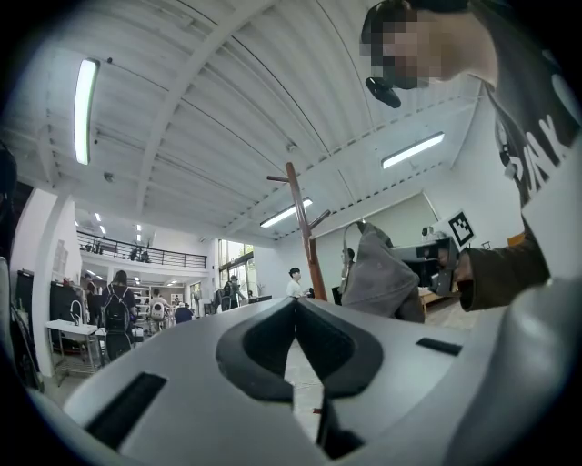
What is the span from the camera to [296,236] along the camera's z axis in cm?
422.4

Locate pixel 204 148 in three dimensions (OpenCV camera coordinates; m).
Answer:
(-1.089, -1.022, 1.366)

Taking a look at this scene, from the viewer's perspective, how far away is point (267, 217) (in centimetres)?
318.3

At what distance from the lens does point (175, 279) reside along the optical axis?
4.380 metres

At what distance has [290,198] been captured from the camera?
2707 millimetres

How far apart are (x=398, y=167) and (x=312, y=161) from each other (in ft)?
6.554

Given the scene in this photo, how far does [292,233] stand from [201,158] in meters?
3.217

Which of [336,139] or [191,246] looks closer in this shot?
[336,139]

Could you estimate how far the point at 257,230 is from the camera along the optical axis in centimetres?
379.0

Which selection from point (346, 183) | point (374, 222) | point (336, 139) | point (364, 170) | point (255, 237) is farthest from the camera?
point (255, 237)

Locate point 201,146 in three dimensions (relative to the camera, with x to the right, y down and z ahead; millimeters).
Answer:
(-1102, -1037, 1320)

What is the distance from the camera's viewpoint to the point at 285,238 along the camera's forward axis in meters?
4.350

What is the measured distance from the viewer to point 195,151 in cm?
135.5

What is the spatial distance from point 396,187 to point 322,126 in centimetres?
273.7

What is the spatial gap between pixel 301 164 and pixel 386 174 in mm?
1961

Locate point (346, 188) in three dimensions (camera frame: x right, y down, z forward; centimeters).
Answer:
(114.7, -92.7, 277.8)

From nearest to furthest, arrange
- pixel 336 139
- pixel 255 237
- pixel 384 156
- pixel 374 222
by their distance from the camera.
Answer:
pixel 336 139 → pixel 384 156 → pixel 374 222 → pixel 255 237

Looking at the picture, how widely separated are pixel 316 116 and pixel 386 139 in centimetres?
122.5

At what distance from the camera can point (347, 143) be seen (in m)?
1.707

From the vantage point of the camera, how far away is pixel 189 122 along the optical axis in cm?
101.9

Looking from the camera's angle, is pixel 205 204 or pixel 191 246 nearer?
pixel 205 204

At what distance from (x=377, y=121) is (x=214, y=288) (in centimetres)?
609.7

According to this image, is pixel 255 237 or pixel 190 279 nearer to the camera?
pixel 255 237
